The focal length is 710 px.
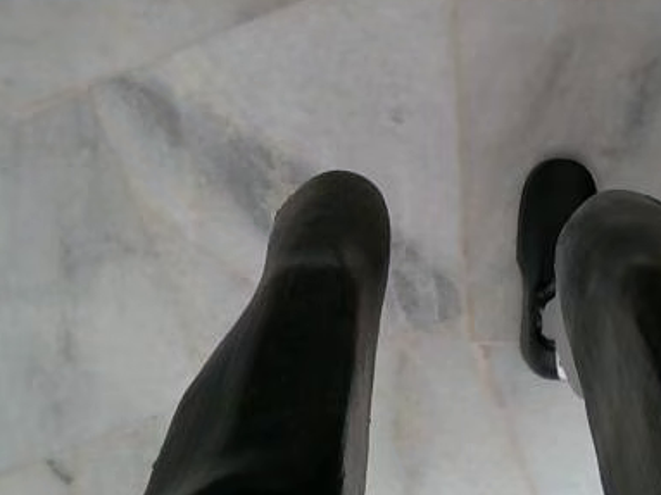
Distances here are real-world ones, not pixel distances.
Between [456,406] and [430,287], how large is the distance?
11.6 centimetres

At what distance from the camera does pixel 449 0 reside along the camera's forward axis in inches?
23.97

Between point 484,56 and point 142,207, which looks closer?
point 484,56

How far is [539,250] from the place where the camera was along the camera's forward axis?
0.596 meters

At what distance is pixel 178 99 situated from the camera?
0.676 metres

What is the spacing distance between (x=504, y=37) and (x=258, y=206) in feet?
0.912

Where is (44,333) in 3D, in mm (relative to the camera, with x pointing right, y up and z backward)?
(-281, -84, -742)

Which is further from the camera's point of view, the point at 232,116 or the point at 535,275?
the point at 232,116

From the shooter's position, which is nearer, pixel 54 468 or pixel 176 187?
pixel 176 187

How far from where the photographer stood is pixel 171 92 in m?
0.677

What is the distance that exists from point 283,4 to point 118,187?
238mm

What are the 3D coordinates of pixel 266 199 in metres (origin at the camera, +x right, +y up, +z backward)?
(-0.059, 0.046, -0.671)

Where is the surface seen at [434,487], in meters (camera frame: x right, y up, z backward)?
(0.100, -0.229, -0.679)

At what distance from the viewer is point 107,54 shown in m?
0.685

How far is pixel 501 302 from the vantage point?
0.639m

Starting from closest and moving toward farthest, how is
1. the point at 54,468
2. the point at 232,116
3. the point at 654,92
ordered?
1. the point at 654,92
2. the point at 232,116
3. the point at 54,468

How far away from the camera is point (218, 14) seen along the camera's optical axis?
65.6cm

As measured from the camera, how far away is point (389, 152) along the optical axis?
641mm

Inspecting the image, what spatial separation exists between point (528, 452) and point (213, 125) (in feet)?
1.409

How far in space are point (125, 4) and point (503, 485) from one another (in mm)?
580

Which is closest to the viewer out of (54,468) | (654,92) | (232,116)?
(654,92)

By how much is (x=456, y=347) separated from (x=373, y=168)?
18.5 centimetres

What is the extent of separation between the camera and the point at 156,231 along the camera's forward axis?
701mm
